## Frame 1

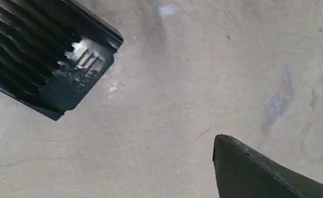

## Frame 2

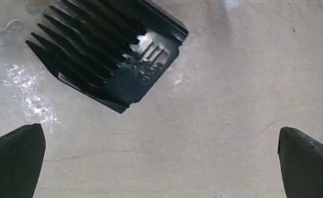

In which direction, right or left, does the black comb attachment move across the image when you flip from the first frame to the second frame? right
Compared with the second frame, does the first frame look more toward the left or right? right
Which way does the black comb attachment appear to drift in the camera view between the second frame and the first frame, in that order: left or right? left
